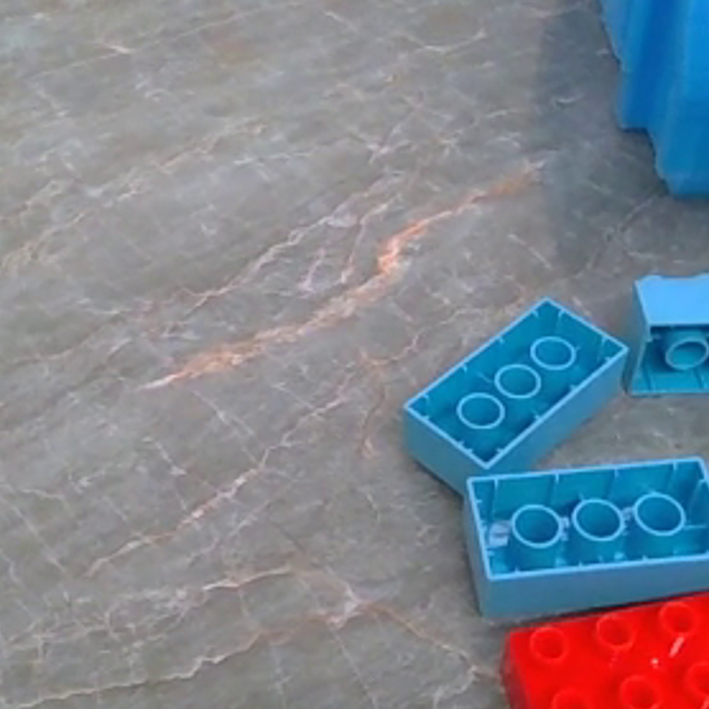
Operator: If the image were rotated 90 degrees clockwise, would the blue brick at pixel (513, 399) be below or above the small red studded plastic brick at pixel (621, 687)?
Robot: Above
Operator: Counting sideways only, which of the small red studded plastic brick at pixel (621, 687) or the blue brick at pixel (513, 399) sits farther from the left side of the frame?
Robot: The small red studded plastic brick
